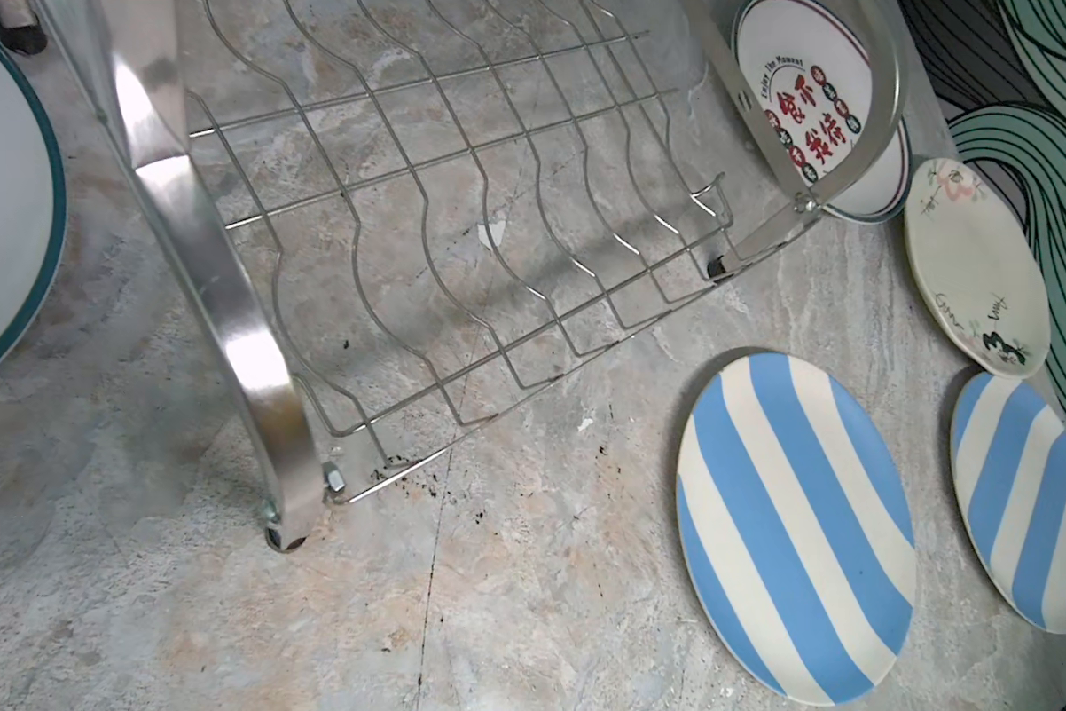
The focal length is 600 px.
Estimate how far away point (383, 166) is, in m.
0.315
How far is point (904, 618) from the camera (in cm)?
40.2
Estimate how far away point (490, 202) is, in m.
0.339
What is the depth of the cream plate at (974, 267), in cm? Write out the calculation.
Real size ≈ 19.6 cm
Edges: (928, 161), (1020, 377)
Apparent size = √((1020 - 928)² + (377 - 161)²) = 235 px
Distance from the camera = focal length · real size / apparent size = 600 · 19.6 / 235 = 50.0 cm
